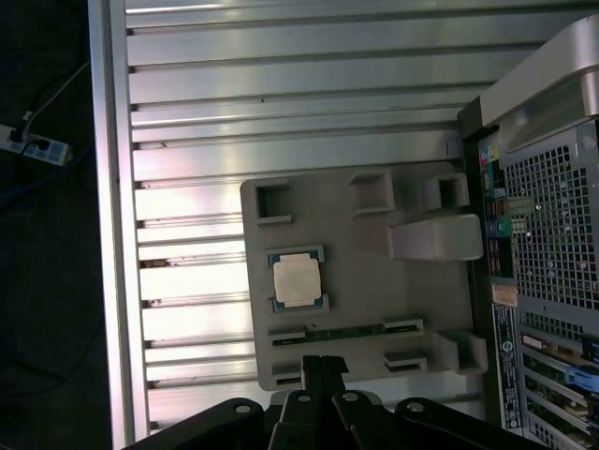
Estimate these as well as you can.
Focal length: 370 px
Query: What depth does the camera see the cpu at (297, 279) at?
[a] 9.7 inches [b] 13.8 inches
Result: b
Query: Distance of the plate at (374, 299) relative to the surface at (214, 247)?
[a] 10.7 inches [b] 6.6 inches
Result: b
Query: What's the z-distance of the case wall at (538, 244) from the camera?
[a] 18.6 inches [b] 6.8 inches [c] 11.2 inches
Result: c
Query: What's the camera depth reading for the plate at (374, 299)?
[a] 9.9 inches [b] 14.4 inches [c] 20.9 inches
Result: b
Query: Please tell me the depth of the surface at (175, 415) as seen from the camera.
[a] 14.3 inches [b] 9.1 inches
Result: a
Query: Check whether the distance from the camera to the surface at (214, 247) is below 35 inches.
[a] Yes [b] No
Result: a
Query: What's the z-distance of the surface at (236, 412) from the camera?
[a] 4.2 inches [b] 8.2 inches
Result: a
